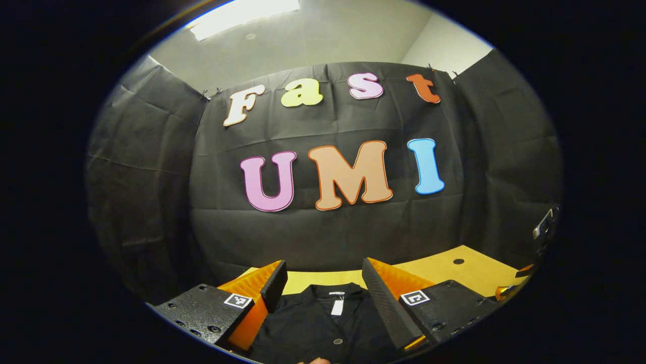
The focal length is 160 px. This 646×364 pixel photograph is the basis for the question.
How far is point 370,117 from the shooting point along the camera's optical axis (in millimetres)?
684

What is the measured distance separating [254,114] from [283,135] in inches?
11.07

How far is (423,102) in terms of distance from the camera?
2.094 ft

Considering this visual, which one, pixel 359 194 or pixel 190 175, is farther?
pixel 190 175

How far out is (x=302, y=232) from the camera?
0.67 metres

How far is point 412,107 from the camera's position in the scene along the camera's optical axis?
2.121 feet

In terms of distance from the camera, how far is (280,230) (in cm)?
68.2

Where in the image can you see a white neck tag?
(337, 306)

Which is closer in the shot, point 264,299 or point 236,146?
point 264,299

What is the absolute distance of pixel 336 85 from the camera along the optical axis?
2.410ft

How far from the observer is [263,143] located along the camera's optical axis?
741 mm

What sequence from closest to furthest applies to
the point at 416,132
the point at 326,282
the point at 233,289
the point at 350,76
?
the point at 233,289, the point at 326,282, the point at 416,132, the point at 350,76

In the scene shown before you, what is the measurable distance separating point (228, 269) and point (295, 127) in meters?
0.97

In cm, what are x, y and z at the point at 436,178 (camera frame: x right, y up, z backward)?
(53.0, 2.7, -60.8)

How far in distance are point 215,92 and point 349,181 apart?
1315 mm

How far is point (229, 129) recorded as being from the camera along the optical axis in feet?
2.59

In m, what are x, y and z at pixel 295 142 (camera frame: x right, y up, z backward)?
(-0.126, 0.220, -0.715)

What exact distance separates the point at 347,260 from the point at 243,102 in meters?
1.18
